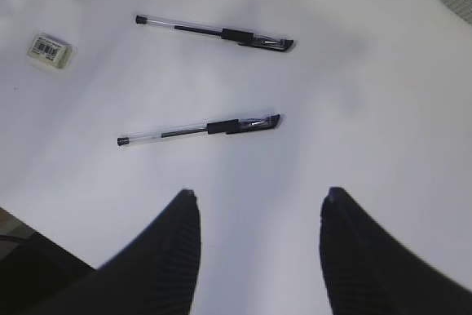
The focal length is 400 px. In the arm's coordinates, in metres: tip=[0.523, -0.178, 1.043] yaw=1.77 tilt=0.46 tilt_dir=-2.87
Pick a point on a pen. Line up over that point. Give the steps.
Pen: pixel (245, 37)
Spot straight below the gripper: (263, 151)
Error right in the picture ≈ -0.015 m
Error up in the picture ≈ 0.107 m
Picture right, in the arm's axes = (cos(yaw), sin(yaw)) = (cos(1.77), sin(1.77)) = (-0.198, 0.980)
Picture up, in the arm's axes = (-sin(yaw), cos(yaw)) = (-0.980, -0.198)
Move = error right · picture right + error up · picture up = -0.015 · (-0.198, 0.980) + 0.107 · (-0.980, -0.198) = (-0.102, -0.036) m
Target = tip + move = (0.523, -0.178) + (-0.102, -0.036) = (0.421, -0.214) m
Length of the move = √((-0.102)² + (-0.036)²) = 0.108 m
Lined up before moving (within 0.02 m)? 0.108 ≥ 0.02, so no
